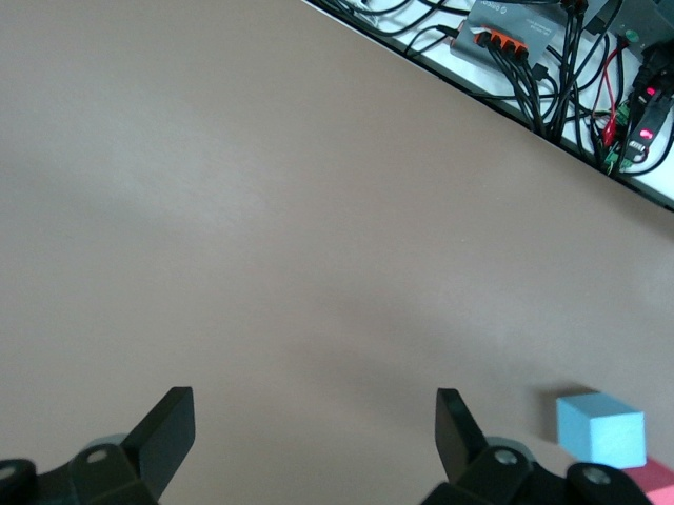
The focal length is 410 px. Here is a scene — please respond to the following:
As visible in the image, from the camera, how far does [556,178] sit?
1.586 ft

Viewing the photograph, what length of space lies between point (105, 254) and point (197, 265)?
3.82 inches

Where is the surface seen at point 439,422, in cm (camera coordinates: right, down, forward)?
(3.5, 5.9, 14.4)

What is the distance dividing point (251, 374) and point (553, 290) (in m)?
0.37

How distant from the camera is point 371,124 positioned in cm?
45.9

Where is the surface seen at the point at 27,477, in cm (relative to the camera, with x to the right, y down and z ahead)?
(-7.5, 5.3, 9.7)

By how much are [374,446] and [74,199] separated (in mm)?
430

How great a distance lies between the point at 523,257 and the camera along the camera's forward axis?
482mm

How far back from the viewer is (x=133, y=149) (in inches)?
17.10

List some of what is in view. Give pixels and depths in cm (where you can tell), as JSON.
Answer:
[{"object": "loose blue cube", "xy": [601, 430], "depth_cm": 43.3}, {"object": "red cube", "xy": [659, 481]}]

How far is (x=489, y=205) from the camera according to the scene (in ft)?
1.56

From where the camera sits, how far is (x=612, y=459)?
436mm

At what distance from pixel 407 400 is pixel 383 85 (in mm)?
362

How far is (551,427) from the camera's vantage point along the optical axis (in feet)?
1.62

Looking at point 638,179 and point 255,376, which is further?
point 638,179

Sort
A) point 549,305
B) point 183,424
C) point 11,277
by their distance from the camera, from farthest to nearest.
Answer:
point 549,305 > point 11,277 > point 183,424

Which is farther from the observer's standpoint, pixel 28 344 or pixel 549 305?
pixel 549 305

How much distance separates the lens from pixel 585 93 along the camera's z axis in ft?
1.59
